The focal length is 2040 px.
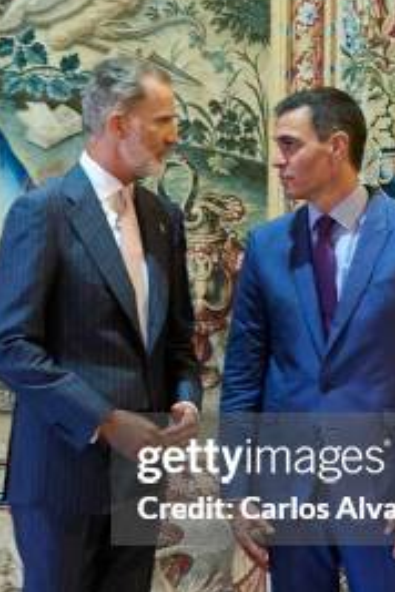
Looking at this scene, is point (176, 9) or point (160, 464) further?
point (176, 9)

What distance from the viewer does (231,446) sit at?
455 centimetres

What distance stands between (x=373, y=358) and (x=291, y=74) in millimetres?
1297

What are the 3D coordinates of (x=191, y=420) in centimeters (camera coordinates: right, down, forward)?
(-1, 27, 437)

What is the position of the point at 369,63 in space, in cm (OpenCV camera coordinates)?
(47, -63, 552)

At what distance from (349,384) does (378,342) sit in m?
0.11

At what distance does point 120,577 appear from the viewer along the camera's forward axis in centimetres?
437

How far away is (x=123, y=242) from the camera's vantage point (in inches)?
174

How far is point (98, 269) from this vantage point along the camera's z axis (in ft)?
14.2

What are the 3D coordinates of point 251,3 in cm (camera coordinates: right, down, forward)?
(15, -78, 546)

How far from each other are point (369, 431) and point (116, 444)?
22.1 inches

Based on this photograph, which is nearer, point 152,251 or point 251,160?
point 152,251

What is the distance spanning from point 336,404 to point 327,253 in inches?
13.7

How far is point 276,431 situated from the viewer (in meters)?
4.50

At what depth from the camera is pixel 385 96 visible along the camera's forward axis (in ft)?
18.1

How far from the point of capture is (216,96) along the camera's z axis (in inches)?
214

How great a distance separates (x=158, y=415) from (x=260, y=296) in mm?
388

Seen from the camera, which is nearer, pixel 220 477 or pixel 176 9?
pixel 220 477

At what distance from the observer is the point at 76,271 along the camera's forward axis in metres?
4.33

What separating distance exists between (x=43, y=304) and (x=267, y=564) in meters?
0.77

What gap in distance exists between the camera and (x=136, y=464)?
429cm
